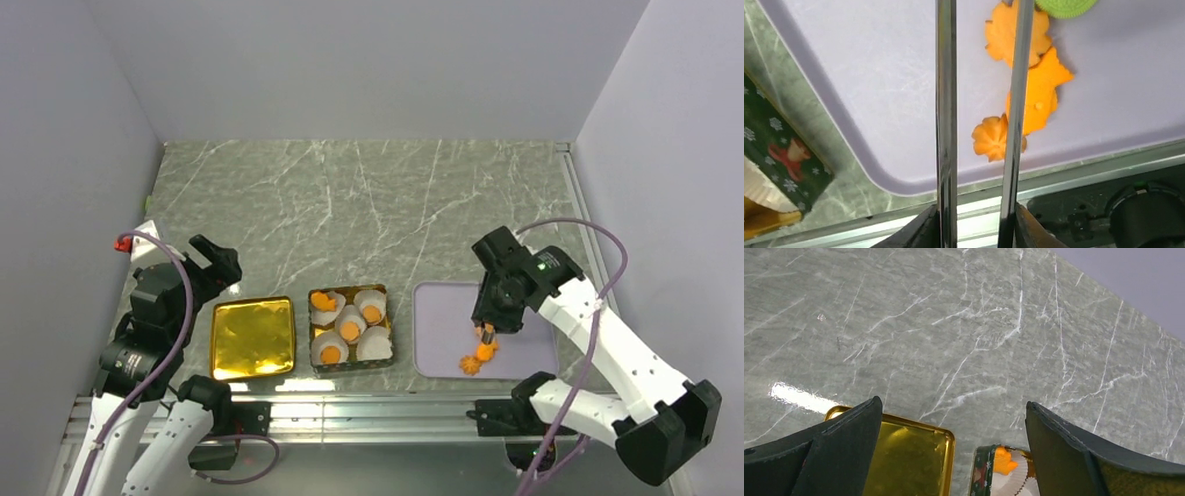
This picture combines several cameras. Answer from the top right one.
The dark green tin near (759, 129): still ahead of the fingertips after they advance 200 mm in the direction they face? No
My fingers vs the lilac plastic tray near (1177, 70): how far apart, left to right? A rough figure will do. 137 mm to the right
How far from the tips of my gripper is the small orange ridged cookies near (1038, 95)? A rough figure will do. ~118 mm
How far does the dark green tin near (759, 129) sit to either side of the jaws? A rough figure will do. 170 mm to the left
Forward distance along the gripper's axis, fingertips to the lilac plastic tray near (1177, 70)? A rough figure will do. ~123 mm
